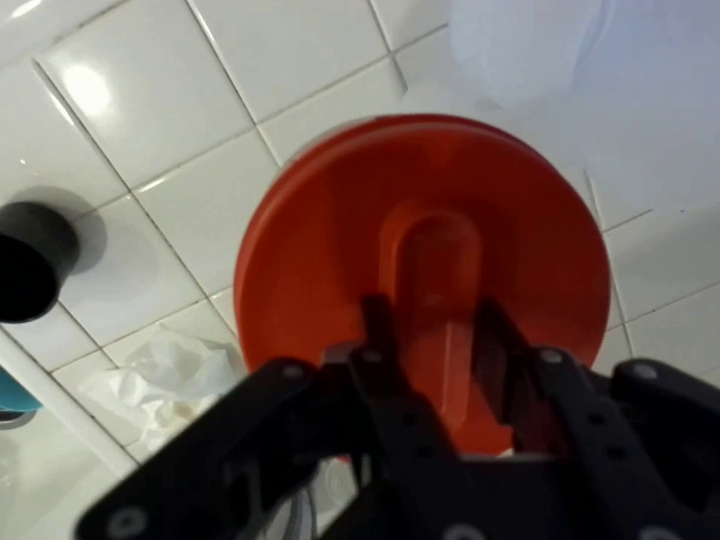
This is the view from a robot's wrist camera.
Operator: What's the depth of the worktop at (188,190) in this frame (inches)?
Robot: 16.8
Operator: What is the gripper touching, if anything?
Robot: Its fingers are on either side of the raised handle on the round red lid, and seem to be gripping it.
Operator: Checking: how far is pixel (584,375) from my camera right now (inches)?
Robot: 4.9
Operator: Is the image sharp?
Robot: No, it's rather soft and blurry, especially around the gripper.
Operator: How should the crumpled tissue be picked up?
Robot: Pinch it lightly, as it's thin and could tear easily.
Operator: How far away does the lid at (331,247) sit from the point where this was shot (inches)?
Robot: 6.5
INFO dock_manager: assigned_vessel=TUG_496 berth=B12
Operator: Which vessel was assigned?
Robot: TUG_496
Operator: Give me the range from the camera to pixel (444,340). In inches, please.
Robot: 6.5
